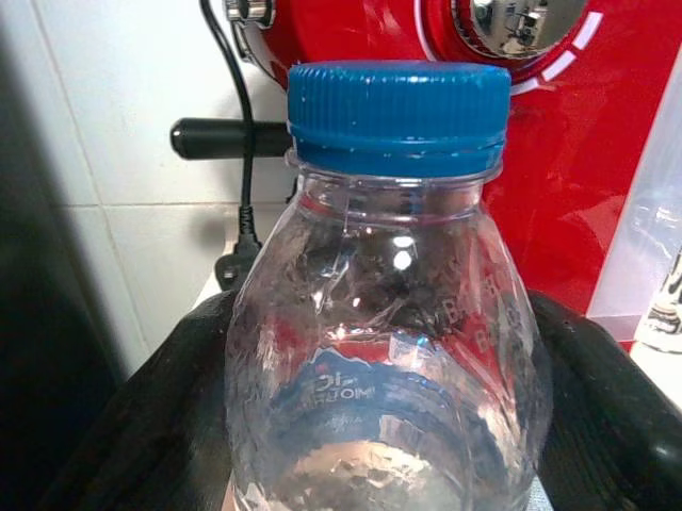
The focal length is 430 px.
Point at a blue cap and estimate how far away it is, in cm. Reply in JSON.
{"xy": [396, 103], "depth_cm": 5.7}
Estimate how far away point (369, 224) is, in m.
0.070
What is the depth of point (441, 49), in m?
0.166
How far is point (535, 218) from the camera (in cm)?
21.3
